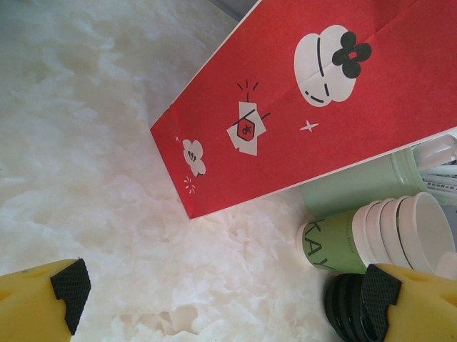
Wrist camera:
Estimate the straight-line distance from the gripper tips to the green cup at 390,176. In metres, please. No need to be exact.
Answer: about 0.30 m
side-to-side offset of the red bag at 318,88 from fingertips
In metres, please. No need to be exact.
Answer: right by 0.05 m
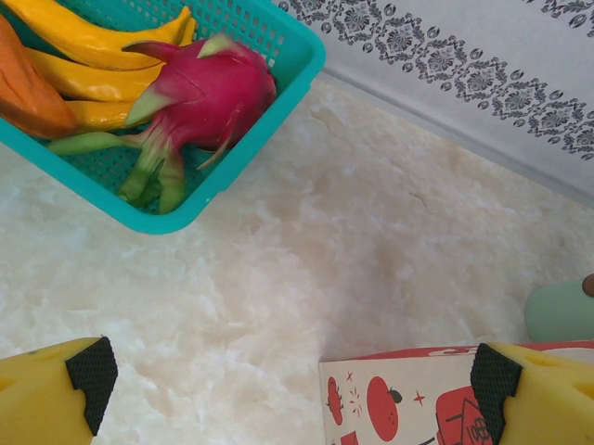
Estimate the straight-line distance from the gripper tips to the teal basket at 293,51. In metres, please. No need to be exact.
Answer: about 0.35 m
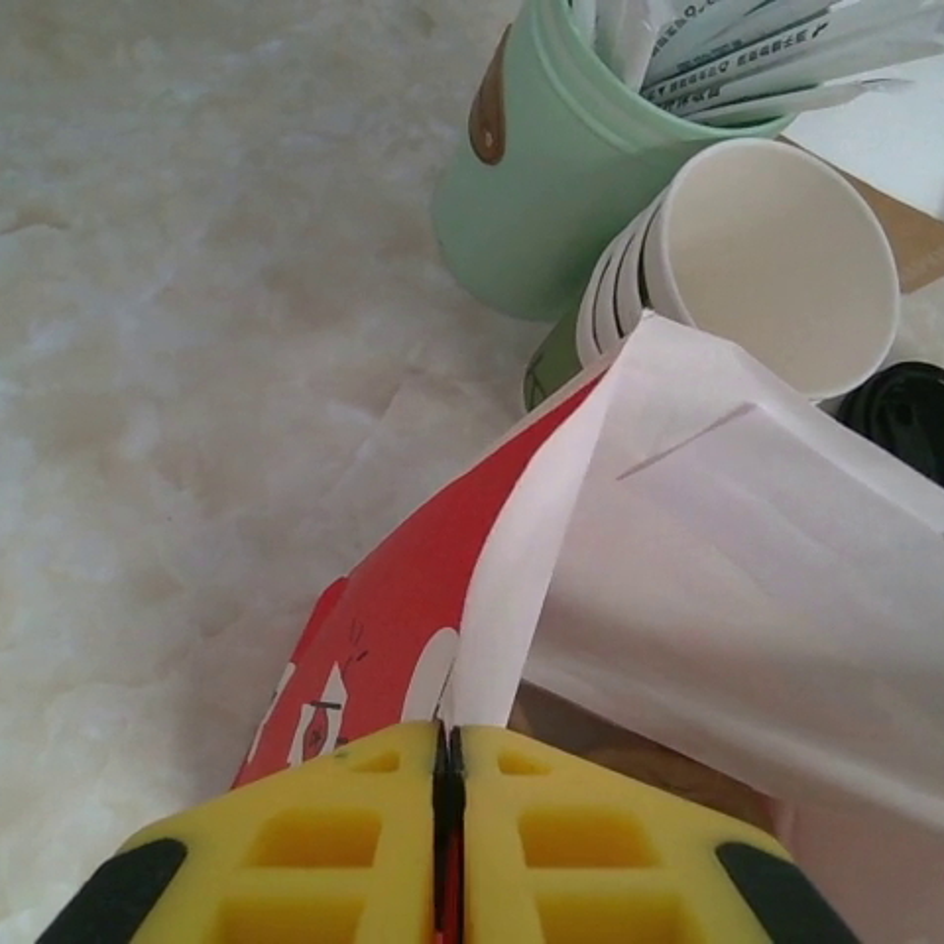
Estimate the straight-line distance from the gripper tips to the cup at 565,152. In metres, please. No need to be exact.
Answer: about 0.24 m
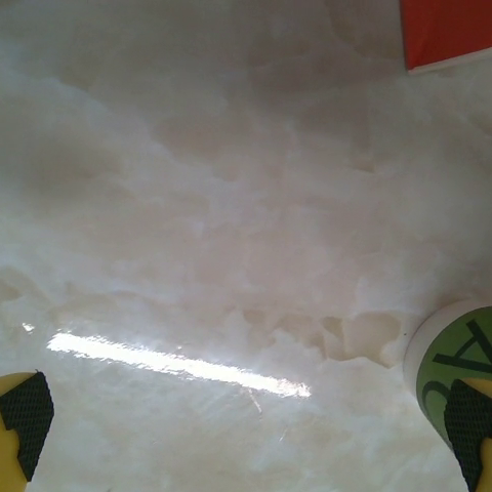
Estimate the straight-line distance from the gripper tips to the mint cup. In metres, please. No need to be exact.
Answer: about 0.12 m
